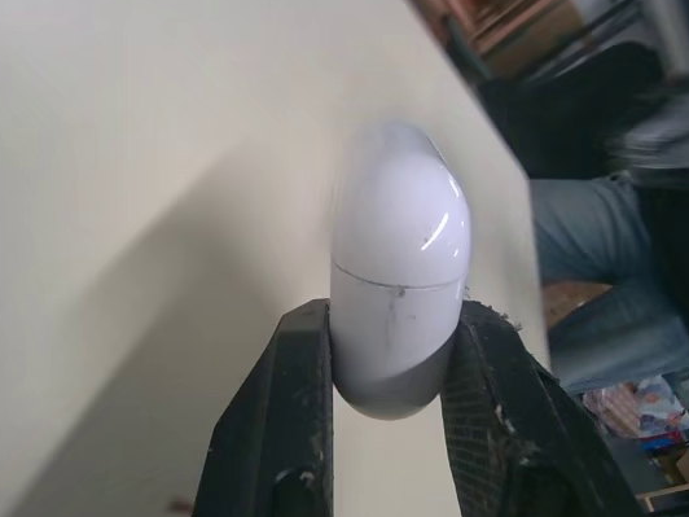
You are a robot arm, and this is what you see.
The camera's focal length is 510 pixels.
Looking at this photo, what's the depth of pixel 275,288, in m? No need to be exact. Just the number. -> 0.16
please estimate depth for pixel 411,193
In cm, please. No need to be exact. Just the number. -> 7
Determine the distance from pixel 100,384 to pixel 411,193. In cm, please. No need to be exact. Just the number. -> 7
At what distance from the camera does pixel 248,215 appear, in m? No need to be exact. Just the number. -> 0.16
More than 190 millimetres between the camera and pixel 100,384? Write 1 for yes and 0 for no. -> 0
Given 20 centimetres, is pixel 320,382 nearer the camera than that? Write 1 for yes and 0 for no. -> 1
